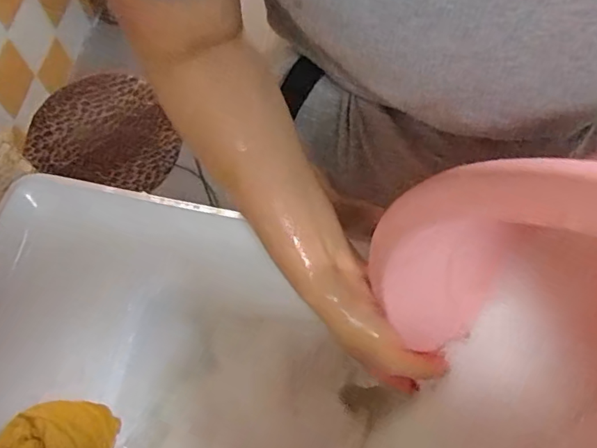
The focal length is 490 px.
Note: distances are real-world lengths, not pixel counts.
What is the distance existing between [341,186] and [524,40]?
0.633 ft

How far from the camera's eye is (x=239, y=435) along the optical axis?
0.469 m

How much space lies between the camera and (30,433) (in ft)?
1.211

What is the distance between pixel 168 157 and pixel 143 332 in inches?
21.24

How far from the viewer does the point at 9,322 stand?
455 millimetres

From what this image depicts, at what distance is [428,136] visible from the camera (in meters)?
0.367

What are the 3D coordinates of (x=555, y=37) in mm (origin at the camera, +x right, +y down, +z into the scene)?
(124, -89, 239)

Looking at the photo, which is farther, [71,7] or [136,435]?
[71,7]

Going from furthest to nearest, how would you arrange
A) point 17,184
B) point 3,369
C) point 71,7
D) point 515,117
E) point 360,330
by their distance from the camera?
point 71,7 > point 17,184 > point 3,369 > point 360,330 > point 515,117

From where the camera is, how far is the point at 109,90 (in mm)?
1007

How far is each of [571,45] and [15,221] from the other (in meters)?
0.483

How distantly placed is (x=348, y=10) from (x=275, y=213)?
172 mm

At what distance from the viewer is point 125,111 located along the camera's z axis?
3.256 feet

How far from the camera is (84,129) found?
97.4cm

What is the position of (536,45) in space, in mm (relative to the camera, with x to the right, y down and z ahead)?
(117, -87, 244)

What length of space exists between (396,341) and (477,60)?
215 mm

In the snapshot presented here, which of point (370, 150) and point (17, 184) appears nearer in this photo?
point (370, 150)

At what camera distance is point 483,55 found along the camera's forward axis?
0.829 ft

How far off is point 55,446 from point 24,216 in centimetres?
23.4

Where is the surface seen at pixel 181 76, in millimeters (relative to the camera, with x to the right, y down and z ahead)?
(-81, -102, 346)

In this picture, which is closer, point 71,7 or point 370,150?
point 370,150

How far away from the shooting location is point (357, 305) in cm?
37.5

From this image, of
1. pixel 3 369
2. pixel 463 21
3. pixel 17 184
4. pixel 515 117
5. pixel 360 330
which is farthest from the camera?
pixel 17 184
